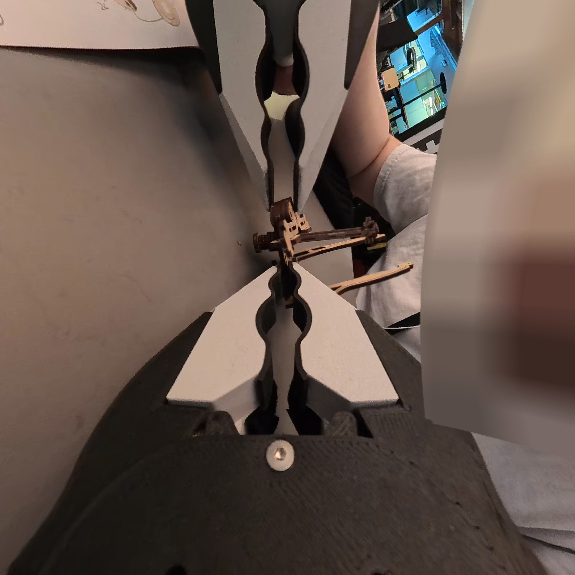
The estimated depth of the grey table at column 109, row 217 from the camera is 94 mm.
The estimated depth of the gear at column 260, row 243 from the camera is 156 mm.
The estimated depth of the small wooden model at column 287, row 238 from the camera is 140 mm.
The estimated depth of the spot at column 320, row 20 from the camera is 115 mm.
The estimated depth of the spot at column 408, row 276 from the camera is 348 mm.
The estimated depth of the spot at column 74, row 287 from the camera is 80 mm.
